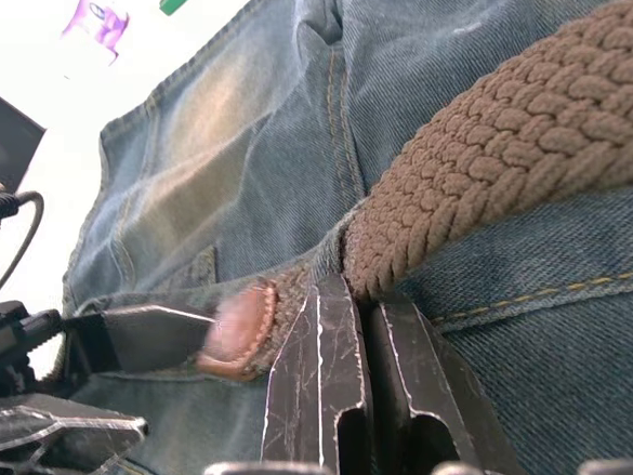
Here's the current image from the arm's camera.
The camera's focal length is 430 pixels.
Of the point at (521,427) and the point at (369,148), the one farther from the camera is the point at (369,148).
Looking through the camera, the point at (499,406) is about 8.8 centimetres away.
The difference in camera distance, the point at (394,117) minus the point at (406,235), is 6.8 centimetres.
Looking at the point at (540,371) and the point at (431,35), what sits nearer the lens is the point at (540,371).
Going straight from the point at (499,406) to the point at (406,235) covers 4.6 centimetres.
